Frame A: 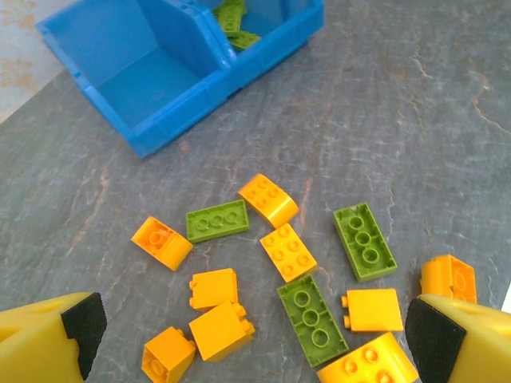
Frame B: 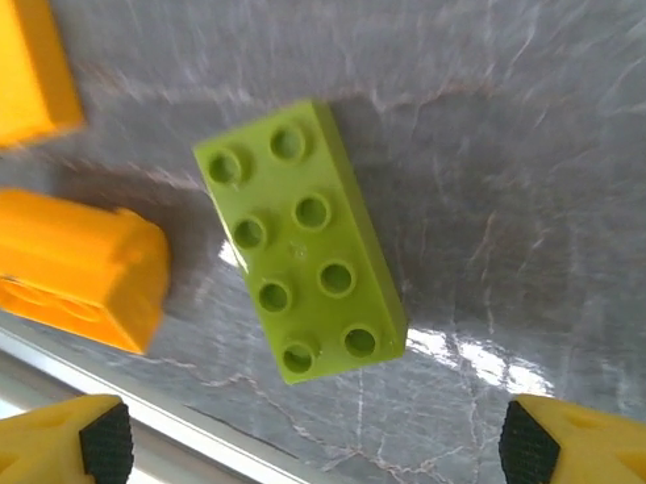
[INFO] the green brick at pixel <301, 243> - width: 3.3cm
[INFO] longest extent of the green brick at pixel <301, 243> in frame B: 6.3cm
